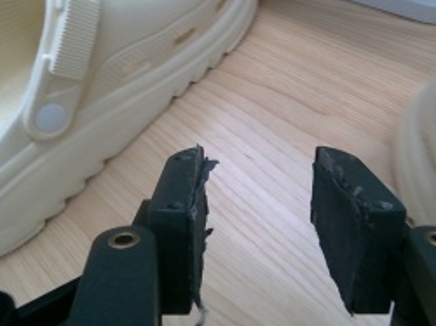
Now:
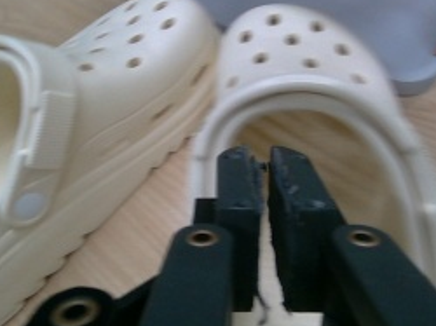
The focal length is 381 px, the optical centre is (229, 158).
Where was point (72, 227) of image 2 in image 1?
[93, 149]
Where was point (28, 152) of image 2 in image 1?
[52, 57]
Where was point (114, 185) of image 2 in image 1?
[135, 110]
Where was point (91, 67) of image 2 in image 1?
out of view
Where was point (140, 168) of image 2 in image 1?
[161, 94]
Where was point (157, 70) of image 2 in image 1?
out of view
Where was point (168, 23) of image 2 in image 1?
out of view
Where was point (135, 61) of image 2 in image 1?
out of view
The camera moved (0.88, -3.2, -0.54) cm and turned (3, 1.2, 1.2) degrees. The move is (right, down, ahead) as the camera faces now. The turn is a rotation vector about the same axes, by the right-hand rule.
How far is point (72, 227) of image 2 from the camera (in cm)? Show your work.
Match in image 1: (93, 149)
Lens distortion: small
With the camera's turn undone = (93, 149) rotated by (-3, -1.2, -1.2) degrees = (84, 172)
Shift in y = 172 - 227 = -55 px
Pixels from centre = 172 - 158 = 14 px
Depth = (focal length * move down - pixels from centre * move ahead) / shift = (381 * (-3.2) - 14 * (-0.54)) / (-55) = (-1219.2 - (-7.56)) / (-55) = -1211.64 / (-55) = 22.0 cm
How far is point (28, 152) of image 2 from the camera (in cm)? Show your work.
Match in image 1: (52, 57)
Lens distortion: small
With the camera's turn undone = (52, 57) rotated by (-3, -1.2, -1.2) degrees = (43, 81)
Shift in y = 81 - 152 = -71 px
Pixels from centre = 81 - 158 = -77 px
Depth = (focal length * move down - pixels from centre * move ahead) / shift = (381 * (-3.2) - (-77) * (-0.54)) / (-71) = (-1219.2 - 41.58) / (-71) = -1260.78 / (-71) = 17.8 cm
